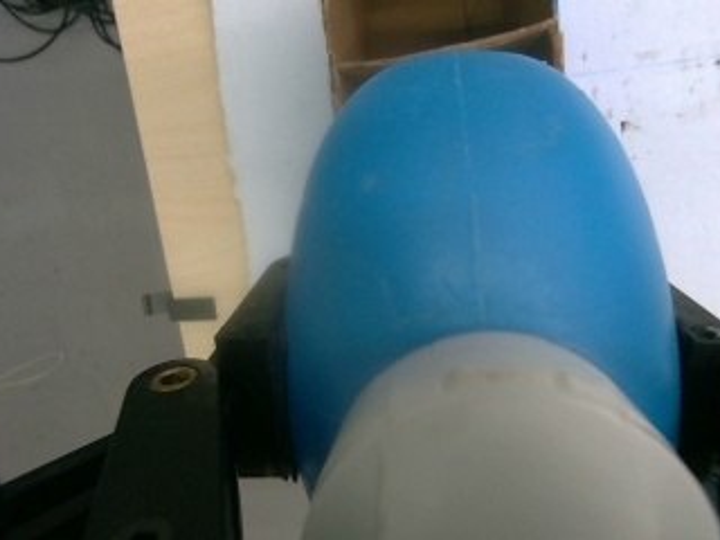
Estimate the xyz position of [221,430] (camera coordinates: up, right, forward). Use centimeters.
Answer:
(-2.1, -1.8, 6.5)

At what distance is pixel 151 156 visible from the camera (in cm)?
43.6

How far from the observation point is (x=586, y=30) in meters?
0.337

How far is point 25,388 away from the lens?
1.307 meters

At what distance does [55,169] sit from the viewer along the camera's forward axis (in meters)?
1.180

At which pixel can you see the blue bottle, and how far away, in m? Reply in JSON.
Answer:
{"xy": [480, 212], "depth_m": 0.073}

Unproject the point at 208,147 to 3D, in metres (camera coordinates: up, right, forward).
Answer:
(0.103, -0.126, 0.422)

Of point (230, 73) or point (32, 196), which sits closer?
point (230, 73)

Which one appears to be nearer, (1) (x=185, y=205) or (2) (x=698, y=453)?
(2) (x=698, y=453)

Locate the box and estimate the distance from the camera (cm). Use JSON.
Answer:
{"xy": [439, 39], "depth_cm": 35.5}

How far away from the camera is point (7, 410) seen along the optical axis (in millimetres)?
1331

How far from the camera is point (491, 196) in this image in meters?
0.074

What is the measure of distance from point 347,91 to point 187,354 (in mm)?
335

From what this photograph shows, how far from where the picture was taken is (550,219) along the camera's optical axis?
72 millimetres

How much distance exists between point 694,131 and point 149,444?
1.324 ft

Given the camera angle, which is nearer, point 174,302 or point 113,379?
point 174,302

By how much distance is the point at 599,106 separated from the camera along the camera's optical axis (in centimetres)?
34.5

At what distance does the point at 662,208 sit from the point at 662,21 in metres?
0.133

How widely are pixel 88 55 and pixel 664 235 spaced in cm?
120.5
